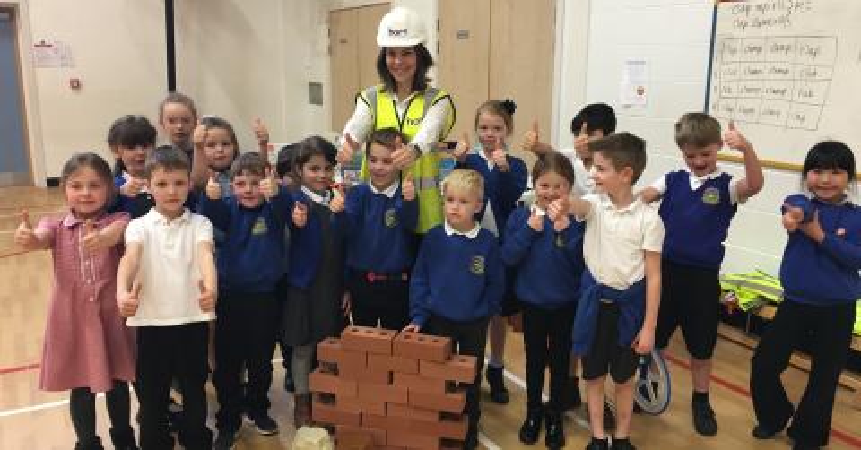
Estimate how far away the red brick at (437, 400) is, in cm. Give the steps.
Edge pixels: (407, 401), (466, 402)
Physical size: about 22.2 cm
Size in pixels = sqrt((466 - 407)^2 + (402 - 401)^2) = 59 px
Focal length: about 700 px
Distance = focal length * physical size / size in pixels = 700 * 22.2 / 59 = 263.4 cm
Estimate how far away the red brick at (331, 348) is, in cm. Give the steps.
Edge pixels: (331, 337), (331, 363)
Physical size: about 10.0 cm
Size in pixels = 363 - 337 = 26 px
Distance = focal length * physical size / size in pixels = 700 * 10.0 / 26 = 269.2 cm
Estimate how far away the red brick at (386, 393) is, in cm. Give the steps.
Edge pixels: (358, 390), (408, 396)
Physical size: about 19.6 cm
Size in pixels = sqrt((408 - 358)^2 + (396 - 390)^2) = 50 px
Distance = focal length * physical size / size in pixels = 700 * 19.6 / 50 = 274.4 cm
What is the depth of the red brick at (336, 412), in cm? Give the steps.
Edge pixels: (311, 410), (360, 422)
Physical size: about 20.0 cm
Size in pixels = sqrt((360 - 311)^2 + (422 - 410)^2) = 50 px
Distance = focal length * physical size / size in pixels = 700 * 20.0 / 50 = 280.0 cm
